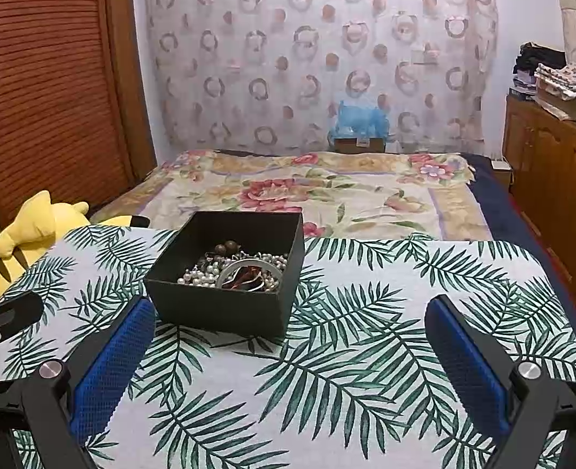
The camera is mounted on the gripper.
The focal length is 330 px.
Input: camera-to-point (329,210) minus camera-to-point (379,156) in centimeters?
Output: approximately -33.6 cm
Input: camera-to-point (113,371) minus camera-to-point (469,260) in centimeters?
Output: approximately -26.8 cm
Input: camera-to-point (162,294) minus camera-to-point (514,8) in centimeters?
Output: approximately -107.1 cm
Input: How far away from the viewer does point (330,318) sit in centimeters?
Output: approximately 30.4 cm
